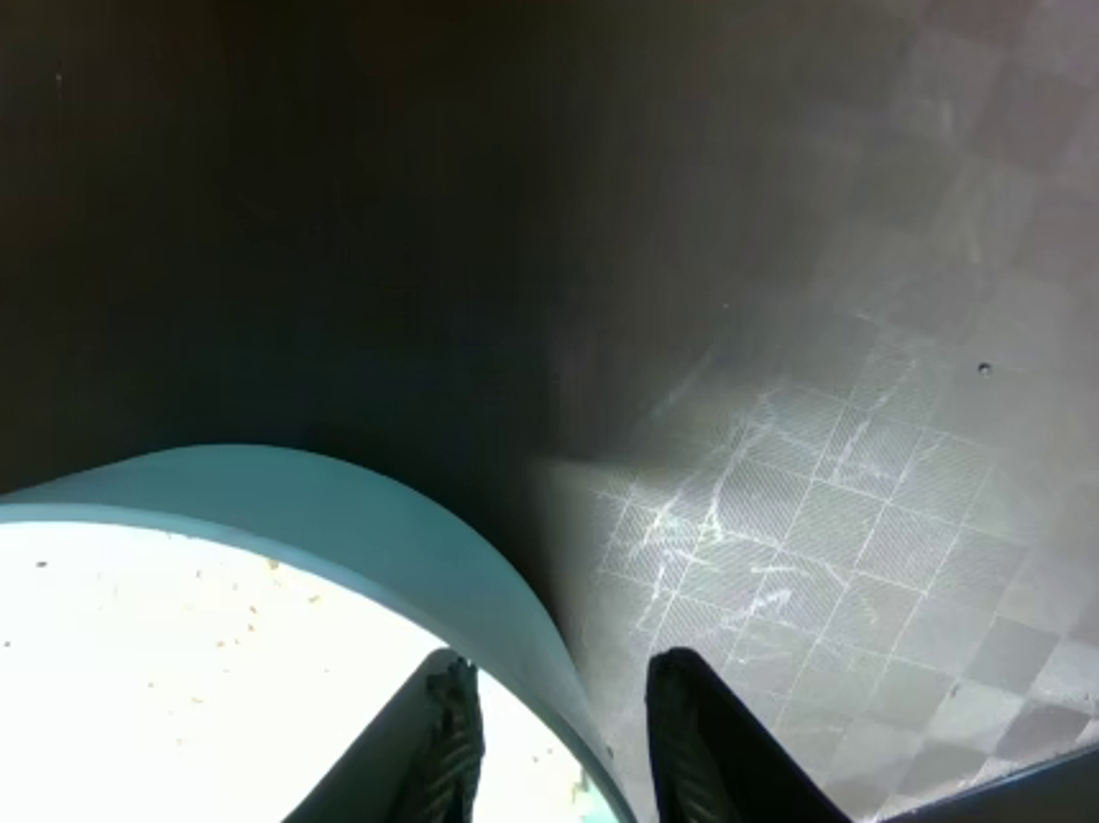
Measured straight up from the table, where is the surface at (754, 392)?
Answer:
The surface at (754, 392) is 0 mm above the table.
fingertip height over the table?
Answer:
To bring its tips level with the table, the hand must descend 36 mm.
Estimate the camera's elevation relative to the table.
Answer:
The camera is 116 mm above the table.
